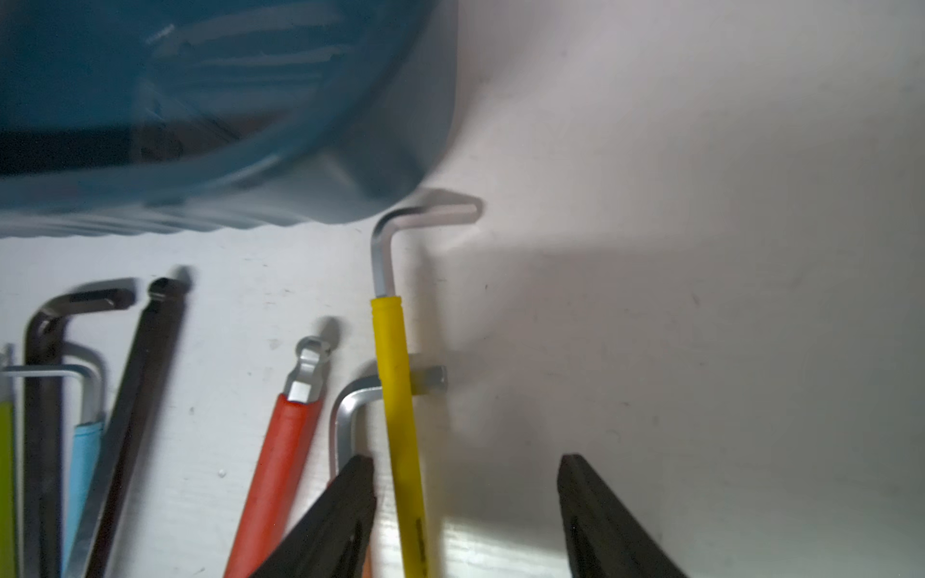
Q1. What lateral and vertical jog brings the TCP onto the line toward the yellow hex key at <409, 217>? Answer in a sentence.
A1. Depth aside, aligning with the yellow hex key at <409, 217> needs a move of 20 mm left and 57 mm up.

Q2. How far does the hand need to go straight ahead to be even with the yellow hex key at <409, 217>? Answer in a sentence.
A2. Along the gripper's pointing direction, the yellow hex key at <409, 217> lies ahead of the fingertips by 50 mm.

